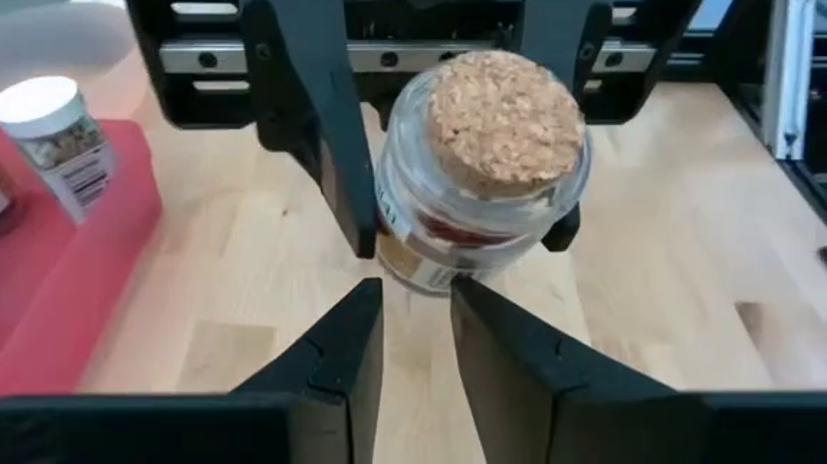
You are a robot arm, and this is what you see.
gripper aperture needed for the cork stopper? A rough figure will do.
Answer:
About 3 cm.
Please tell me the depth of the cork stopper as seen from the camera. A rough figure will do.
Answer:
Around 8 cm.
